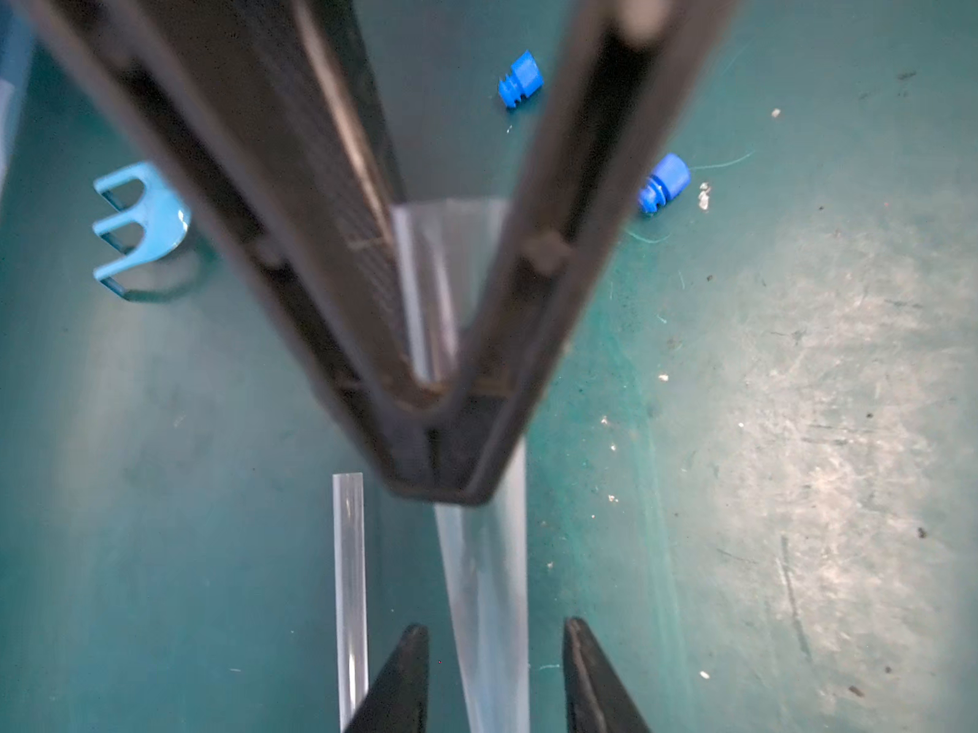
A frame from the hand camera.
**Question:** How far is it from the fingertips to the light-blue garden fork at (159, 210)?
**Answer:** ~30.4 centimetres.

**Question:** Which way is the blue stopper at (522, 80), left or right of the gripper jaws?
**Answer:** Right.

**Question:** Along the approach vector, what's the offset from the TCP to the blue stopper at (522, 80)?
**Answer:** ~18.7 centimetres.

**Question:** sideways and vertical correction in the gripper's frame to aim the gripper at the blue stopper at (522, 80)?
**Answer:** 1.5 centimetres to the right, then 12.6 centimetres up.

